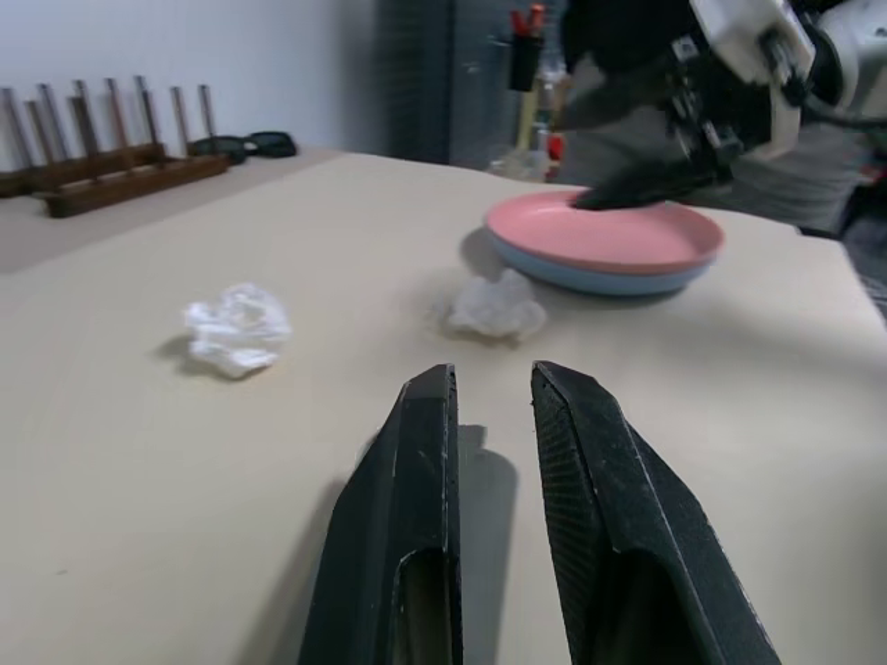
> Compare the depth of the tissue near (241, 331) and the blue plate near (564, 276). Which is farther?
the blue plate
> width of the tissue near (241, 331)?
55 millimeters
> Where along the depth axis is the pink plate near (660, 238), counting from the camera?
507 millimeters
